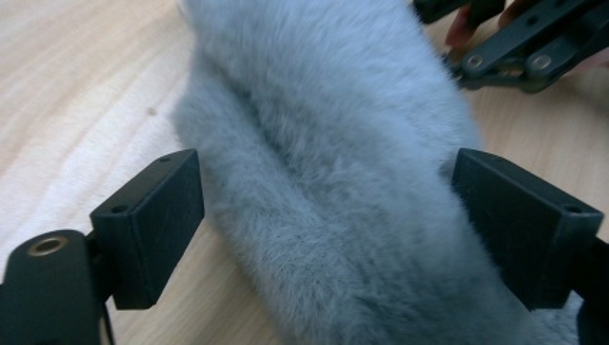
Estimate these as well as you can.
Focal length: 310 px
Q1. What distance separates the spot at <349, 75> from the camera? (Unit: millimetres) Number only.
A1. 103

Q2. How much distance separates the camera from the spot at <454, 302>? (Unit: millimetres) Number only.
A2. 85

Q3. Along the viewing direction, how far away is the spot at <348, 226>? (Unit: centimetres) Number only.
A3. 9.1

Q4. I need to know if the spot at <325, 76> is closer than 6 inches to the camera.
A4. Yes

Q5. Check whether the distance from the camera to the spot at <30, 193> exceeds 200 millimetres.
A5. No

